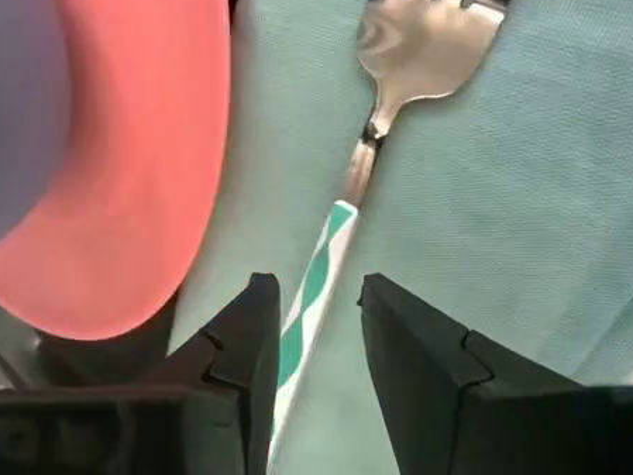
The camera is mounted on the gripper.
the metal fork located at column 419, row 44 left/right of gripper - Right
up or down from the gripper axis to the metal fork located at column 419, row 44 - Up
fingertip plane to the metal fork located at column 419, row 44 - 0.005 m
